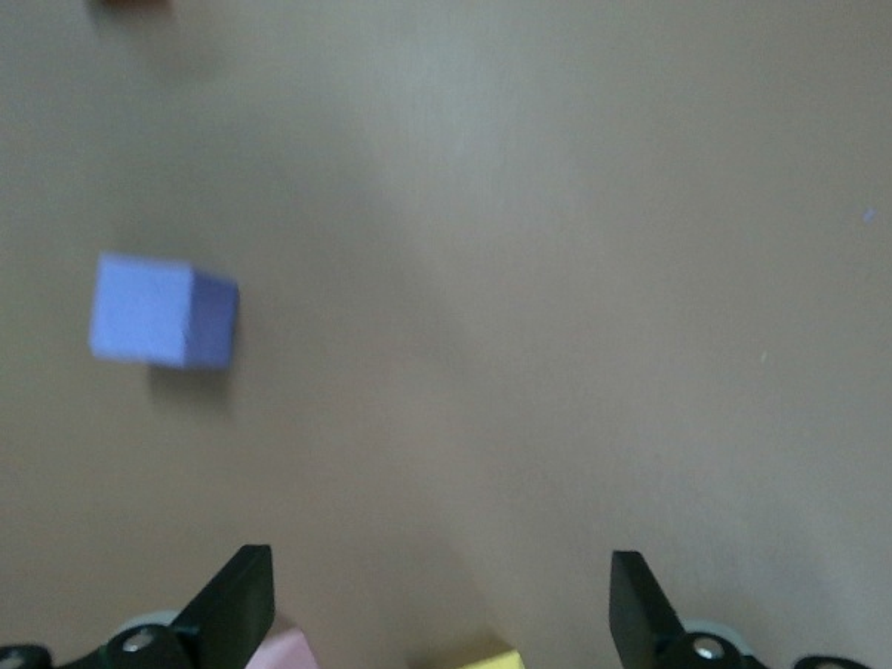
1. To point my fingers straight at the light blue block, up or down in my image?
That's a move up.
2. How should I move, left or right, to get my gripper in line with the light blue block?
Left for the light blue block.
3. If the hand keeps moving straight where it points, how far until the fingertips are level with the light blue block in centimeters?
Approximately 18.4 cm.
